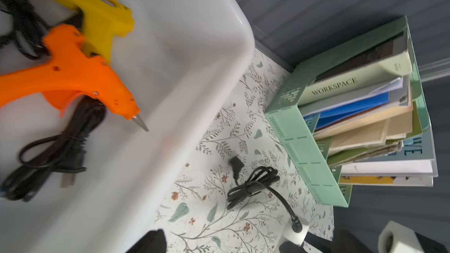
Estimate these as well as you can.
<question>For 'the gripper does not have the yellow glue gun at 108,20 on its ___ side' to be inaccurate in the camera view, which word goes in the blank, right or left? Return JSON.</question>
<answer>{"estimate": "left"}</answer>
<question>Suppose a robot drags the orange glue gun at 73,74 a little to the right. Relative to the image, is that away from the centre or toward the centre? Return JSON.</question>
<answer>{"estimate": "toward the centre"}</answer>
